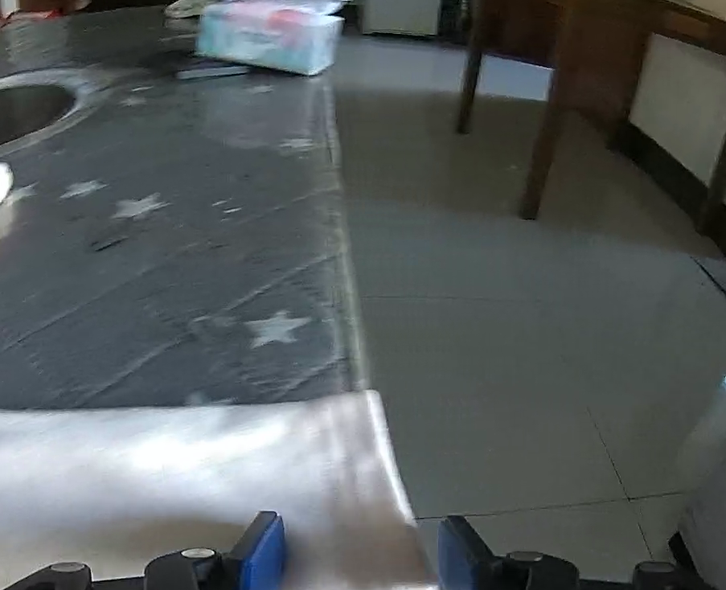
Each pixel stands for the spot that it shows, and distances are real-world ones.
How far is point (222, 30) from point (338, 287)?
37.4cm

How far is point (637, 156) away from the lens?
2.33 metres

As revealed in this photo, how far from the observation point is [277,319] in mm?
244

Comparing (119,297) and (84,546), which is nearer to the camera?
(84,546)

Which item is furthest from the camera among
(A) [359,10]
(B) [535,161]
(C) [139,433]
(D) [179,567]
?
(A) [359,10]

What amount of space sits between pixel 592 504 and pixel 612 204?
4.350ft

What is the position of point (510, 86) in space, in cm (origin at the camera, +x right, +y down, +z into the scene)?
(81.1, -118.0, 311.9)

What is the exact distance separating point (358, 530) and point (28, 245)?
23.4 centimetres

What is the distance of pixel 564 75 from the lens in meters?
1.54

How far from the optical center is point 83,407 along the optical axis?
19.6cm

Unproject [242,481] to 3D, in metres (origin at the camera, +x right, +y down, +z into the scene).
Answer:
(-0.036, 0.055, 0.168)

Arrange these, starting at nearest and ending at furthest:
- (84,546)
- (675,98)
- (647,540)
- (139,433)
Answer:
(84,546)
(139,433)
(647,540)
(675,98)

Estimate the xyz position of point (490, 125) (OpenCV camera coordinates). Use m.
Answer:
(0.547, -0.749, 2.498)

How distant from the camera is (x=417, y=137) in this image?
89.84 inches

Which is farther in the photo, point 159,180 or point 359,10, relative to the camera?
point 359,10

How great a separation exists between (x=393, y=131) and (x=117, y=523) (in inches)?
89.40

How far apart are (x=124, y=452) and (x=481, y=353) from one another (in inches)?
45.63

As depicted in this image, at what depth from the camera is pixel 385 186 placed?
6.203ft

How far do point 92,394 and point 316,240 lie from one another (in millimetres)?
137

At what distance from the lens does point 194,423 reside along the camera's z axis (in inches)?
7.09

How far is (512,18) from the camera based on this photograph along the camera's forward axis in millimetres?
3569

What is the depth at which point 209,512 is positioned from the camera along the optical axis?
0.525 feet
